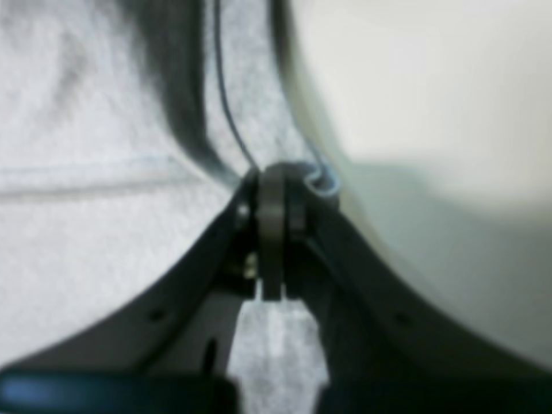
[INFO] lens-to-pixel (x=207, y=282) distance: 69 mm.
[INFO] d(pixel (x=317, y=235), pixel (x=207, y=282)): 31 mm.
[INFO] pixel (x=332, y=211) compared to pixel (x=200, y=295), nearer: Pixel (x=200, y=295).
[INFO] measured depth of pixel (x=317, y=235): 83 mm.
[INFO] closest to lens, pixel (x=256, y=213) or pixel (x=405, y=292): Pixel (x=405, y=292).
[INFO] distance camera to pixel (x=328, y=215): 91 mm.
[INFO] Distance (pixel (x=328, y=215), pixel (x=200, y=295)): 43 mm.
